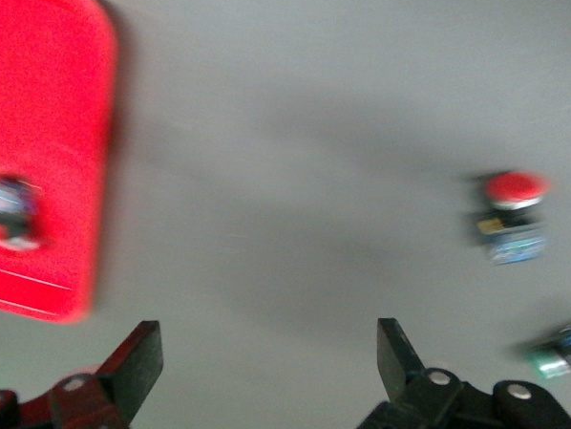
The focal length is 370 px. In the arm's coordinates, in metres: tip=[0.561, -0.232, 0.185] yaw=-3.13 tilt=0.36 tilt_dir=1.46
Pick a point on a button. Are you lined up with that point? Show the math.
Button: pixel (10, 209)
Where the gripper would land: (291, 180)
Error right in the picture ≈ -0.256 m
Error up in the picture ≈ -0.017 m
Picture right, in the arm's axes = (cos(yaw), sin(yaw)) = (cos(-3.13), sin(-3.13)) = (-1.000, -0.012)
Picture up, in the arm's axes = (-sin(yaw), cos(yaw)) = (0.012, -1.000)
Move = error right * picture right + error up * picture up = -0.256 * (-1.000, -0.012) + (-0.017) * (0.012, -1.000) = (0.256, 0.020) m
Goal = tip + move = (0.561, -0.232) + (0.256, 0.020) = (0.817, -0.212) m
Distance to move = sqrt(0.256^2 + 0.020^2) = 0.257 m
Lined up (within 0.02 m)? 0.257 >= 0.02, so no
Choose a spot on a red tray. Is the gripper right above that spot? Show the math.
Red tray: pixel (43, 114)
Where the gripper would land: (291, 180)
Error right in the picture ≈ -0.214 m
Error up in the picture ≈ 0.063 m
Picture right, in the arm's axes = (cos(yaw), sin(yaw)) = (cos(-3.13), sin(-3.13)) = (-1.000, -0.012)
Picture up, in the arm's axes = (-sin(yaw), cos(yaw)) = (0.012, -1.000)
Move = error right * picture right + error up * picture up = -0.214 * (-1.000, -0.012) + 0.063 * (0.012, -1.000) = (0.215, -0.060) m
Goal = tip + move = (0.561, -0.232) + (0.215, -0.060) = (0.776, -0.292) m
Distance to move = sqrt(0.215^2 + (-0.060)^2) = 0.223 m
Lined up (within 0.02 m)? 0.223 >= 0.02, so no
